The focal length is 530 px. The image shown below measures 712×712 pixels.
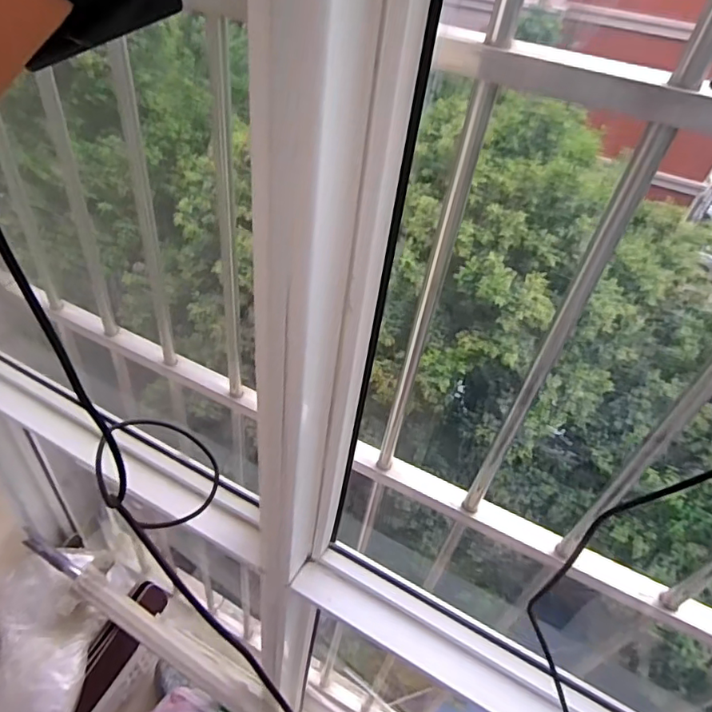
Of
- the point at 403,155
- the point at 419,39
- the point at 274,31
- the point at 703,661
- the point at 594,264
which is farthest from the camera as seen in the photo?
the point at 703,661

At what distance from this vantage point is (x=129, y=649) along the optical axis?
1.149m

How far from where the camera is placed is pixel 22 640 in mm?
1051

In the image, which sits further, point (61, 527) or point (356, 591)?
point (61, 527)

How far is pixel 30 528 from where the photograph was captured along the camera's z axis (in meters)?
1.111

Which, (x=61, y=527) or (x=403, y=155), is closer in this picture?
(x=403, y=155)

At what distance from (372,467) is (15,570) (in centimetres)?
90.9

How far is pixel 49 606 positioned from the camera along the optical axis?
3.640 ft

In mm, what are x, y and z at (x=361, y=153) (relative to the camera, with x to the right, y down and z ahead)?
(3, -125, 322)

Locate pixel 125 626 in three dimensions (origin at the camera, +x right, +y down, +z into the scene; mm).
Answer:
(-495, 578, 1127)

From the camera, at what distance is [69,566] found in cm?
110.7

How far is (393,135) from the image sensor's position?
31.1 centimetres

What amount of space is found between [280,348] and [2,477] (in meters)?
0.937

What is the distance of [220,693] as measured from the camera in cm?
114.5

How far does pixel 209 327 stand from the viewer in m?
0.757

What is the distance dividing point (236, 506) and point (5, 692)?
0.752 m

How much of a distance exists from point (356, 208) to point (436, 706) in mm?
1293

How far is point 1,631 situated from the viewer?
3.437ft

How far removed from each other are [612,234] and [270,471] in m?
0.359

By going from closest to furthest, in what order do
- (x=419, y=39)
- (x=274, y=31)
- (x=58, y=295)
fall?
(x=274, y=31) < (x=419, y=39) < (x=58, y=295)

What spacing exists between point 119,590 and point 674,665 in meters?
1.022

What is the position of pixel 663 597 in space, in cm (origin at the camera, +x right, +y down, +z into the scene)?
(34.7, 27.2, 63.3)
